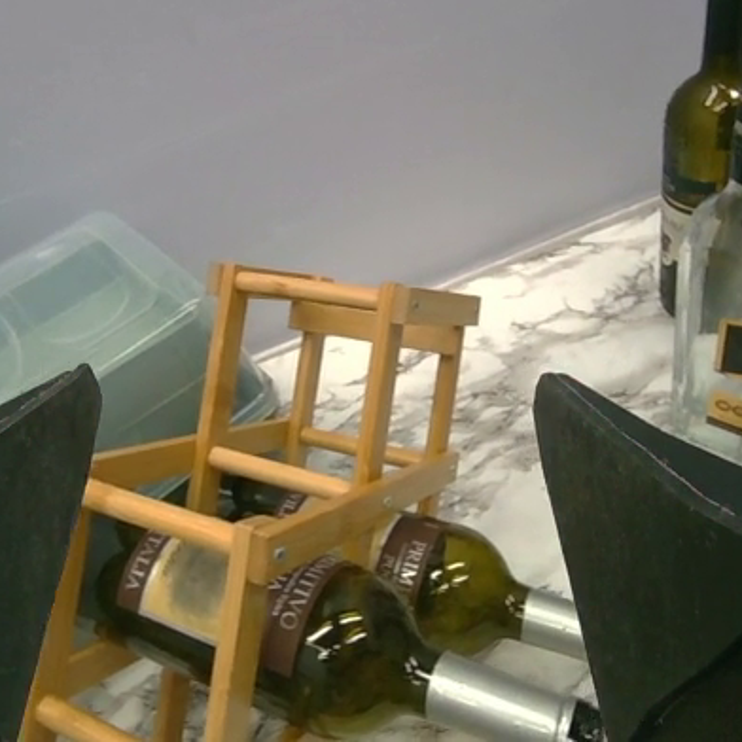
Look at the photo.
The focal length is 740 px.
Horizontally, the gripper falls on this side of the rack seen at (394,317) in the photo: left
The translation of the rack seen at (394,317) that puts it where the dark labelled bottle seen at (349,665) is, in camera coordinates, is 0.9 in to the left, 5.6 in down and 2.8 in back.
